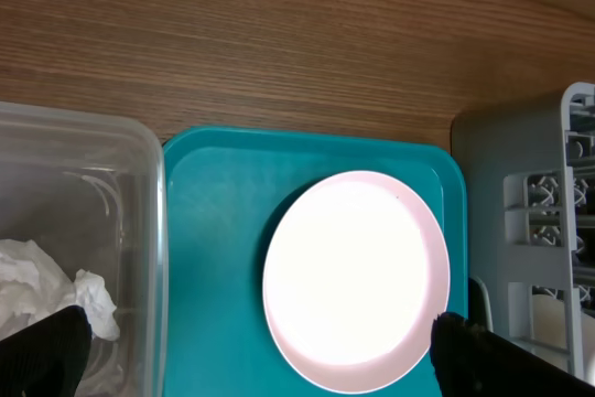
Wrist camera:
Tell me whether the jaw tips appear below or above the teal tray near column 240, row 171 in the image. The jaw tips appear below the teal tray near column 240, row 171 in the image.
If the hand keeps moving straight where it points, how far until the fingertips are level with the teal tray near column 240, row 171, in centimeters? 20.5 cm forward.
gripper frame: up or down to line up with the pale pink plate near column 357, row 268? It's down in the gripper's frame.
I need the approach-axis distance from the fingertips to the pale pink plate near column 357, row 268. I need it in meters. Something like 0.194 m.
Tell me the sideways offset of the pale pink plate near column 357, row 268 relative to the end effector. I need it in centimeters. 8.7 cm right, roughly.
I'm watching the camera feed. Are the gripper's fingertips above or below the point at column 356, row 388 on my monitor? The gripper's fingertips appear above the point at column 356, row 388 in the photo.
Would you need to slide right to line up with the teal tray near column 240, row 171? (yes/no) no
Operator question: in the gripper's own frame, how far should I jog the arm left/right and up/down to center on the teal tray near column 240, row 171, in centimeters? It's 1.7 cm left and 3.7 cm down in the gripper's frame.
